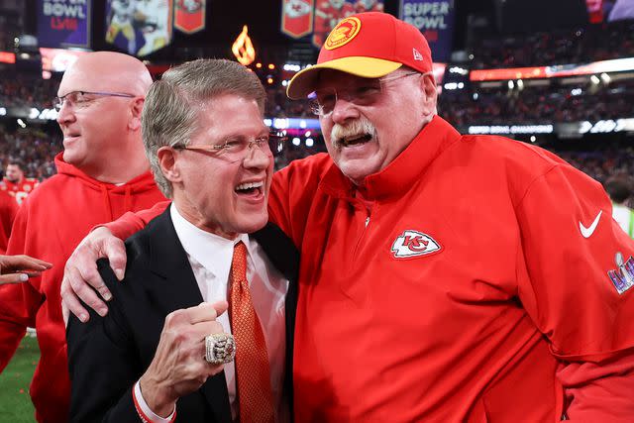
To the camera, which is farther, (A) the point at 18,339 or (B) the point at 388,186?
(A) the point at 18,339

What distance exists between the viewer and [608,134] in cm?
2931

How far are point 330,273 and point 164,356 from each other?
0.72 metres

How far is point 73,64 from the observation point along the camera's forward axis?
113 inches

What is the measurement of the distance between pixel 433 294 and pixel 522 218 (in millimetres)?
346

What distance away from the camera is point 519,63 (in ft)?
105

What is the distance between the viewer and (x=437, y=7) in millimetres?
23594

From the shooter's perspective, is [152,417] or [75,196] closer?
[152,417]

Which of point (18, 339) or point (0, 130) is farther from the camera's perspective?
point (0, 130)

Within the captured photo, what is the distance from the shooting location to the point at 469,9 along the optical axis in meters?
33.8

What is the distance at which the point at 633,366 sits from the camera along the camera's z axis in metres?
1.71

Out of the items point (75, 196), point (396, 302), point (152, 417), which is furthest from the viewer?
point (75, 196)

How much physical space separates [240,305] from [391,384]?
519 mm

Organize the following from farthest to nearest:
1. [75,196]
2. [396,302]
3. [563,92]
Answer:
[563,92] > [75,196] > [396,302]

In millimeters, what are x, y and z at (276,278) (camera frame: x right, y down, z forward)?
(-143, 239, 2191)

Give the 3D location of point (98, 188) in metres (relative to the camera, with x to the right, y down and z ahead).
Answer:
(-0.99, -0.10, 2.80)

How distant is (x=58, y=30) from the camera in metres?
23.4

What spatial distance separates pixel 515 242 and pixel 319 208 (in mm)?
762

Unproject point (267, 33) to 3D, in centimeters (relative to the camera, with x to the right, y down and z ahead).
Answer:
(-280, -1020, 3528)

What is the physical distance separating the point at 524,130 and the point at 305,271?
98.0 feet

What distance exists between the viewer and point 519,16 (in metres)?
33.4

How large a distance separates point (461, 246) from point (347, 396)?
0.58m

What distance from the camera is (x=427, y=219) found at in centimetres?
195
